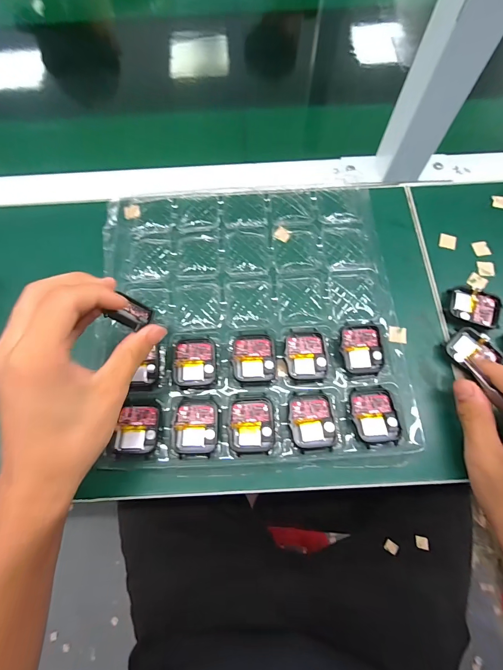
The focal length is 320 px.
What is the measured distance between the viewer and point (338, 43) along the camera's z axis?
61.2 centimetres

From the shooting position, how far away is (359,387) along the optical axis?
27.8 centimetres

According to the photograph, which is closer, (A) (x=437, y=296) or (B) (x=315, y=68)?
(A) (x=437, y=296)

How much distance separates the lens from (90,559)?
2.904ft

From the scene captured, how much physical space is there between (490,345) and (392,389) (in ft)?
0.330

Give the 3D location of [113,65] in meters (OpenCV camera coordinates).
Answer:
(-0.385, -0.753, 0.898)

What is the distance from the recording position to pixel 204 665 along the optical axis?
1.107 feet

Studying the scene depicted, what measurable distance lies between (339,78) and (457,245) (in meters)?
0.539

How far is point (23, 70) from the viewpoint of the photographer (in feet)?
5.027

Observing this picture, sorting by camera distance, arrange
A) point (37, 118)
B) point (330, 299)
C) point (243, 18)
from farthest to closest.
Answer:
1. point (243, 18)
2. point (37, 118)
3. point (330, 299)

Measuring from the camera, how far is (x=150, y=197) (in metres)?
0.359

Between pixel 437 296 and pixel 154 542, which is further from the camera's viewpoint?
pixel 154 542

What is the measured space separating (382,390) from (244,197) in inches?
9.49

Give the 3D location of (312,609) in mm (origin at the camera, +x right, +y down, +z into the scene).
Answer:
(73, 332, 389)

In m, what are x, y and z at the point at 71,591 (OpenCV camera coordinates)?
(-0.469, 0.669, 0.839)

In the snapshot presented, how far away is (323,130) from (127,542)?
90.1 cm

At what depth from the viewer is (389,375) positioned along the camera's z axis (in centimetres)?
27.8

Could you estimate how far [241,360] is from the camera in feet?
0.934

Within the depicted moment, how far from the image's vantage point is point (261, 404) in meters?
0.271

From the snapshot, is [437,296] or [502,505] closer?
[502,505]

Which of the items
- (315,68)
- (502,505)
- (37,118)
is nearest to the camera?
(502,505)

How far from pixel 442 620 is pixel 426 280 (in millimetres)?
446

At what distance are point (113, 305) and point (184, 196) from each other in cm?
18.9
